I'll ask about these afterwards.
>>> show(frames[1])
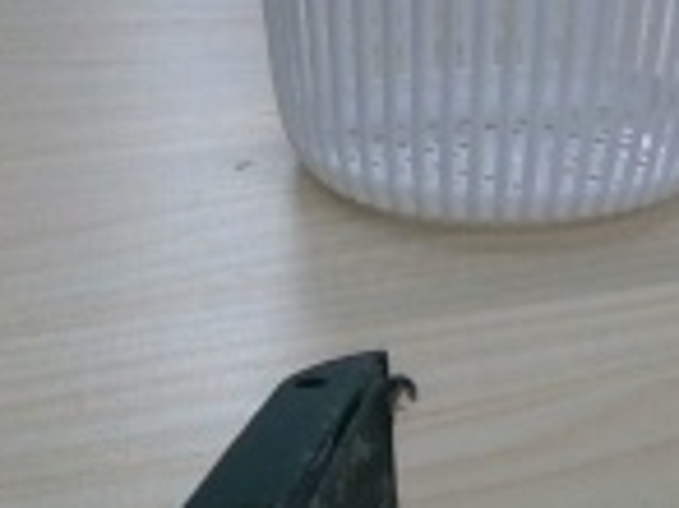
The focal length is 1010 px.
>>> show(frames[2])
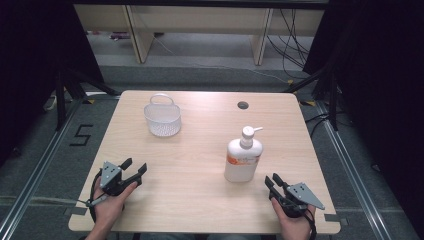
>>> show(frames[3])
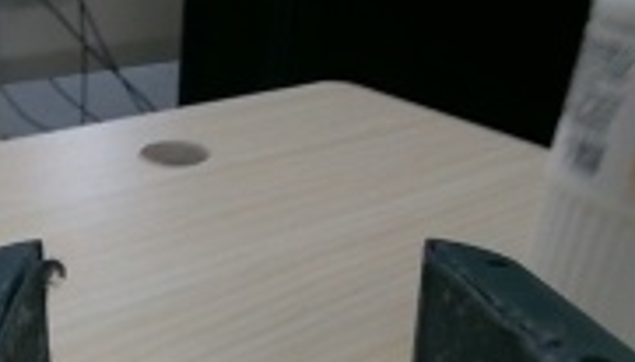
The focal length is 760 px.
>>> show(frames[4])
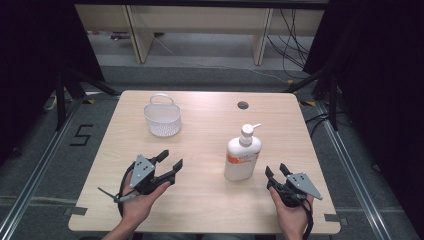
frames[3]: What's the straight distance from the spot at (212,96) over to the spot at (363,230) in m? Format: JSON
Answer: {"estimate_m": 1.19}
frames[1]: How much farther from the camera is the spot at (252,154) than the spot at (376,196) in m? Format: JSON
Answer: {"estimate_m": 0.04}
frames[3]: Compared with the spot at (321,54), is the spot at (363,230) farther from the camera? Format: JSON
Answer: {"estimate": false}
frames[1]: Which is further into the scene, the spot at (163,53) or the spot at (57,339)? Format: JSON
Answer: {"estimate": "spot at (163,53)"}
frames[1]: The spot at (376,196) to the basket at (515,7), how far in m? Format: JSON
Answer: {"estimate_m": 0.06}
